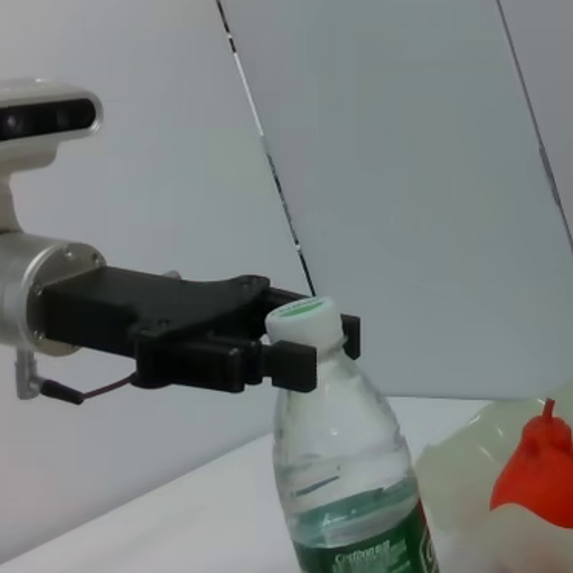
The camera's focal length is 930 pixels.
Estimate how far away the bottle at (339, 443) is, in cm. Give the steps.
Actual size ~ 5.9 cm
Edge pixels: (273, 460), (399, 428)
Apparent size = sqrt((399 - 273)**2 + (460 - 428)**2) = 130 px
Distance = focal length * actual size / apparent size = 930 * 5.9 / 130 = 42.2 cm
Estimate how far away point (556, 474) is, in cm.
48.9
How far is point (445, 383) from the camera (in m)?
0.904
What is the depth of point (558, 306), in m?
0.757
